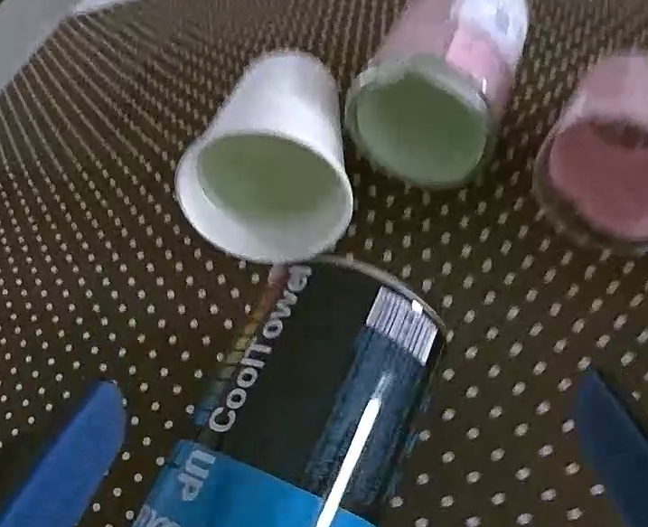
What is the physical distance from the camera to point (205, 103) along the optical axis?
35.8 cm

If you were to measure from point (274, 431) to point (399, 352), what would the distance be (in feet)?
0.14

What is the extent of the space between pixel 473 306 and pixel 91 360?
17.7cm

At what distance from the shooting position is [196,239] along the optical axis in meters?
0.28

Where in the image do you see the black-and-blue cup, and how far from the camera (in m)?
(296,456), 0.138 m

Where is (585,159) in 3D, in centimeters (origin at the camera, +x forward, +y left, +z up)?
(21.2, -10.9, 4.2)

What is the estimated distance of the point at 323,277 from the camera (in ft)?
0.54

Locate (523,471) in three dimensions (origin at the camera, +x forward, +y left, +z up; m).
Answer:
(0.176, -0.068, -0.073)

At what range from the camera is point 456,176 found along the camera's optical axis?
24.7 centimetres

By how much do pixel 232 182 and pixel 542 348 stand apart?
151 mm

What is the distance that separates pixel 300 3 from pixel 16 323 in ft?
1.05

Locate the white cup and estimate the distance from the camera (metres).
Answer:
(270, 158), 0.245 metres

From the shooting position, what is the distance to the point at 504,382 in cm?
19.7

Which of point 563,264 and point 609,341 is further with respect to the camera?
point 563,264

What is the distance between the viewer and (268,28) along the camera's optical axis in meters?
0.40

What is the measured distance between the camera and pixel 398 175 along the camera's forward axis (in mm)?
262

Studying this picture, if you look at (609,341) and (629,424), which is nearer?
(629,424)

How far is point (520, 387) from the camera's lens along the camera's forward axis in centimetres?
19.5

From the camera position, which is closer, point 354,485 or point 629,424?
point 629,424
